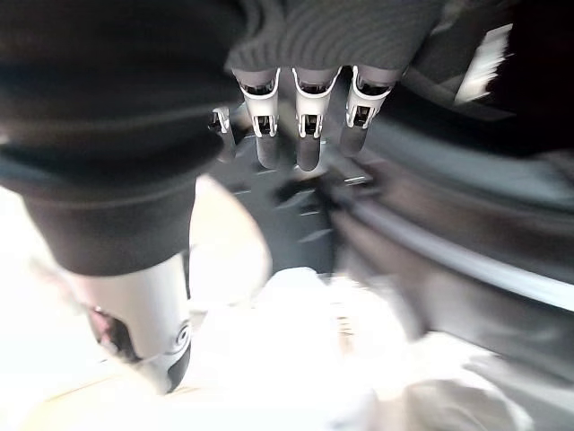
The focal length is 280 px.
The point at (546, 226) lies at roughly 0.189 m from the camera.
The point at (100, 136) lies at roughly 0.054 m from the camera.
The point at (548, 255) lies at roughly 0.190 m from the camera.
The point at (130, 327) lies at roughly 0.083 m from the camera.
